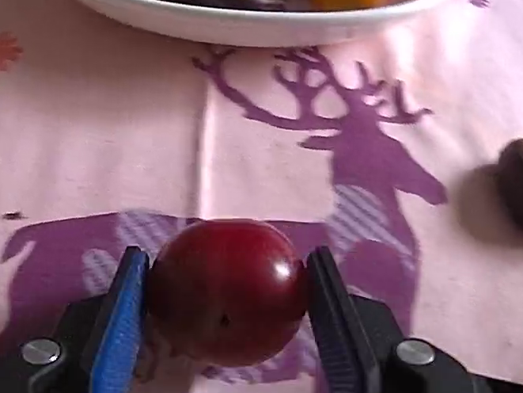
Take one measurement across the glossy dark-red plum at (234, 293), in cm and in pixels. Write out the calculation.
Actual size: about 3.7 cm
Opposite edges: (146, 293), (306, 293)
Size in pixels = 306 - 146 = 160 px
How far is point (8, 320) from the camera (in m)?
0.134
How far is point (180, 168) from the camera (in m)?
0.180
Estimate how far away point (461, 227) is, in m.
0.169
